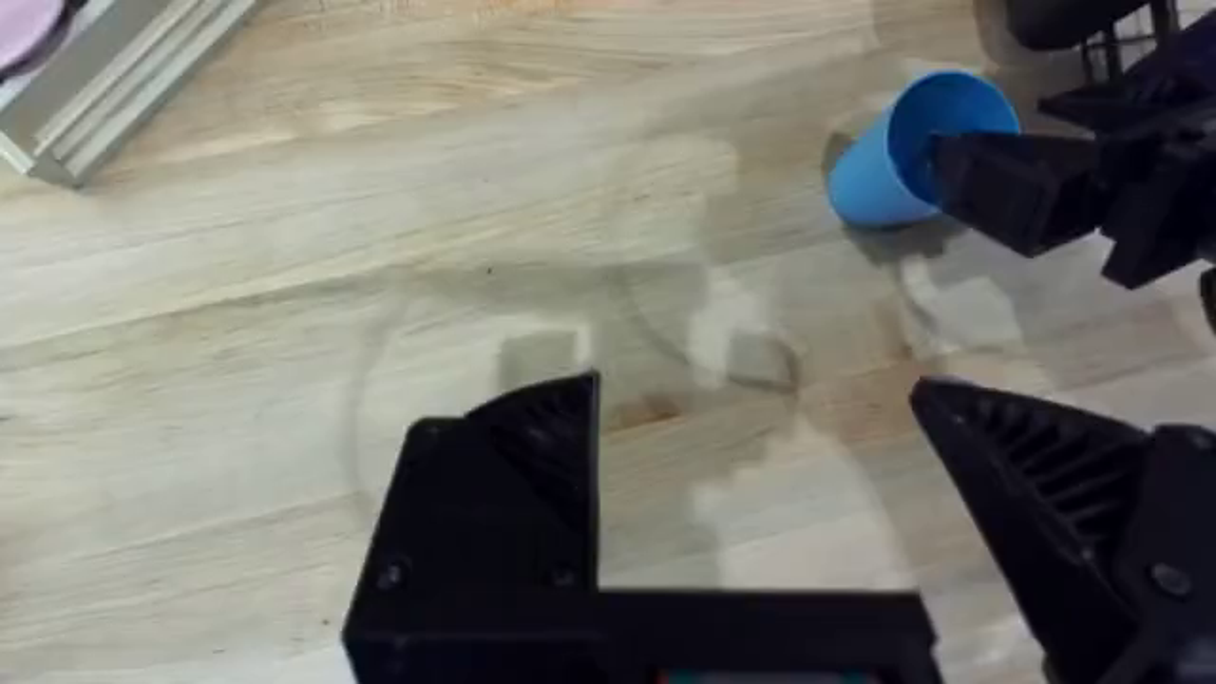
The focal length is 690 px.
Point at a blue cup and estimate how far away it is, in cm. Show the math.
Location: (880, 181)
Endpoints: (851, 223), (989, 82)
Span in the image = √((989 - 851)² + (223 - 82)²) = 197 px
Physical span ≈ 11.3 cm
Depth = focal length × physical span / span in the image = 690 × 11.3 / 197 = 39.6 cm
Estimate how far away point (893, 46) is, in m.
0.476
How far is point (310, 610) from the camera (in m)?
0.443
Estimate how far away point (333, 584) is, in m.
0.444
